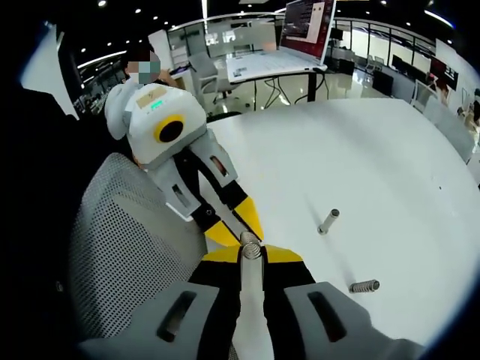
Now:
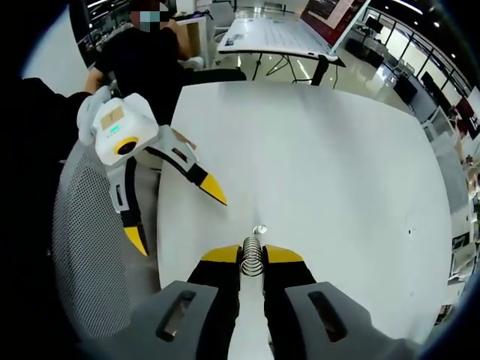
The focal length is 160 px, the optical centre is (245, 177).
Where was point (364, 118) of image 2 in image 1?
[362, 115]
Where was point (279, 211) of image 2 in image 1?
[332, 205]
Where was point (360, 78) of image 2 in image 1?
[340, 91]
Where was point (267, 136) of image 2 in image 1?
[294, 148]
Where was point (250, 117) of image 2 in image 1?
[272, 137]
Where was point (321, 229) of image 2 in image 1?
[372, 209]
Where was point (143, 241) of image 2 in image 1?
hidden
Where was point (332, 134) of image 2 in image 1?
[345, 134]
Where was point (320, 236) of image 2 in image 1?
[374, 215]
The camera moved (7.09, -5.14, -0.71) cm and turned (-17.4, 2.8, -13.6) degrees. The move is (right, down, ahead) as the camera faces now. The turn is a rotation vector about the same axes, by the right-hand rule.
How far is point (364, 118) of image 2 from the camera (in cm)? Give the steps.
In image 1: (362, 115)
Lens distortion: too large to triangulate
Depth ≈ 37.3 cm
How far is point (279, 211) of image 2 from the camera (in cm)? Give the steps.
In image 1: (332, 205)
Lens distortion: too large to triangulate
Depth ≈ 25.6 cm
